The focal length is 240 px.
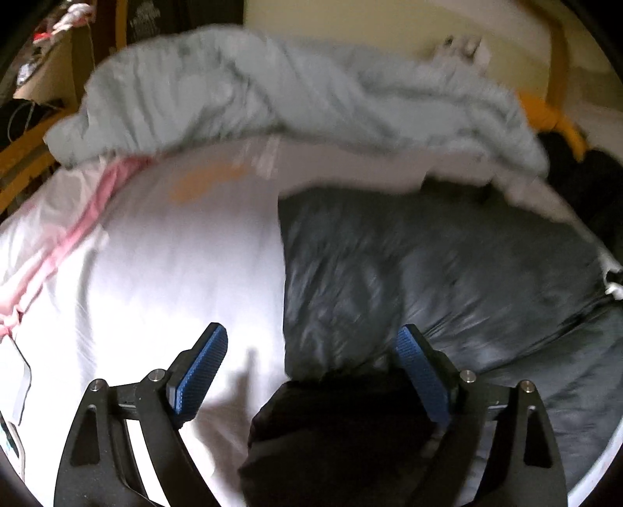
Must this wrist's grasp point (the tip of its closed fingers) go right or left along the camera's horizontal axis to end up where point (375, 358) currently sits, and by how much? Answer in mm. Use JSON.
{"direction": "right", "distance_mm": 40}

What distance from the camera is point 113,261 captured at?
21.3cm

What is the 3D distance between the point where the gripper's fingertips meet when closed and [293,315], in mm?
25

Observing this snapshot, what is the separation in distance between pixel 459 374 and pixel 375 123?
0.47 meters

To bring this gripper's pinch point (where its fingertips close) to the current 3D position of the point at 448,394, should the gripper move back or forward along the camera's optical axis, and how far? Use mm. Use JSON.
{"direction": "back", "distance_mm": 73}

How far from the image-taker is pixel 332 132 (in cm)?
43.6

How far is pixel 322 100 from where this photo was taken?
0.38 m

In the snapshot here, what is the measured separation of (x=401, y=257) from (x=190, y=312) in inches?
6.83

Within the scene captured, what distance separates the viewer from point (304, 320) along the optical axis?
0.492 feet

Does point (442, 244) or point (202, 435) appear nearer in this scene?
point (202, 435)

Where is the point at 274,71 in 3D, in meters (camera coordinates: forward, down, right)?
(0.373, -0.384, -0.072)

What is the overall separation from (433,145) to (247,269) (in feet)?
1.65

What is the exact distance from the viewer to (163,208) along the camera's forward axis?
0.962 feet

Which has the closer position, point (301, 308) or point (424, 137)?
point (301, 308)

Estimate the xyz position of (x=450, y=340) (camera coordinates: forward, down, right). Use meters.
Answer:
(0.138, 0.055, 0.097)

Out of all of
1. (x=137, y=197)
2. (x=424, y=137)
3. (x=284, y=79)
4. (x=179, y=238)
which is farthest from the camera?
(x=424, y=137)

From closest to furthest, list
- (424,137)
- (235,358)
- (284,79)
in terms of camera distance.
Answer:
(235,358) < (284,79) < (424,137)

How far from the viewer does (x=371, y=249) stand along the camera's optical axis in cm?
17.6

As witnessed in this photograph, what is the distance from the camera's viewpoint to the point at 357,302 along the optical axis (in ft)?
0.51

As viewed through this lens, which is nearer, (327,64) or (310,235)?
(310,235)

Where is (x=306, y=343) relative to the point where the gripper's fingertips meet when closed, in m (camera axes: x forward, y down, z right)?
(0.009, 0.016, -0.002)

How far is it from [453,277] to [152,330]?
0.24 metres

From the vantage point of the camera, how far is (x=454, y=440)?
0.130 feet

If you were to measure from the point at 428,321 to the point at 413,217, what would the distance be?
0.09m

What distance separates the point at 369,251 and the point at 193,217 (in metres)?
0.22

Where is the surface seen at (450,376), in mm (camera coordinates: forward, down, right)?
(66, 41, 49)

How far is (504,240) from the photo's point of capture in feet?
0.59
